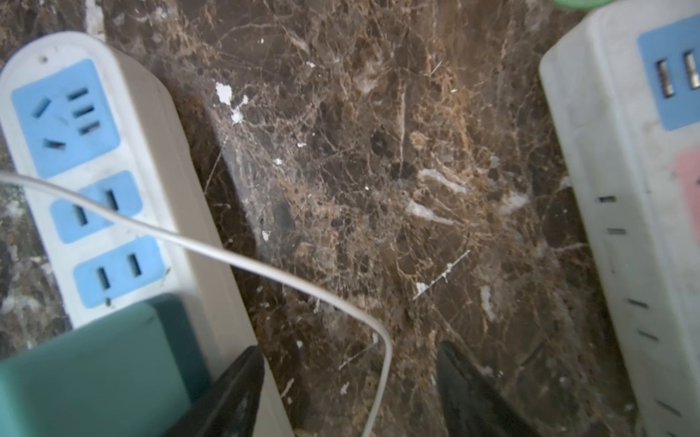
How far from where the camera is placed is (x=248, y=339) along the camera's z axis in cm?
10.9

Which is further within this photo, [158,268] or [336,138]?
[336,138]

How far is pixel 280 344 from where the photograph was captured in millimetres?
118

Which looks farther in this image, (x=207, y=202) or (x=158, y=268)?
(x=207, y=202)

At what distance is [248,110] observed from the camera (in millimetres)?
119

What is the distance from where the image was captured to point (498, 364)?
11.7 centimetres

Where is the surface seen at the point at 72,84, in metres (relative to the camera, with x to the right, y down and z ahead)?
(-0.103, -0.046, 0.091)

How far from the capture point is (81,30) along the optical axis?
120mm

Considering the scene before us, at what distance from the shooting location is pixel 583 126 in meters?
0.10

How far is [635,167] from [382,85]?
4.02 inches

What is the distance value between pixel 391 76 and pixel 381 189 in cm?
5.1

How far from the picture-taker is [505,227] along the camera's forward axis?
11.7 cm

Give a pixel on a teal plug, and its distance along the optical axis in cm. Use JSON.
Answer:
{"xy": [95, 370], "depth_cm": 5.8}

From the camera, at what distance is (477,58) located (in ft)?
0.39

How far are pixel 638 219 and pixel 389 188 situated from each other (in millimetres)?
94

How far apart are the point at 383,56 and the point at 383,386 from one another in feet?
0.49

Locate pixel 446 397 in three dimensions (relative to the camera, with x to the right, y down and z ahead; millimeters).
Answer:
(28, 49, 71)

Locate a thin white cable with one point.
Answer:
[265,268]
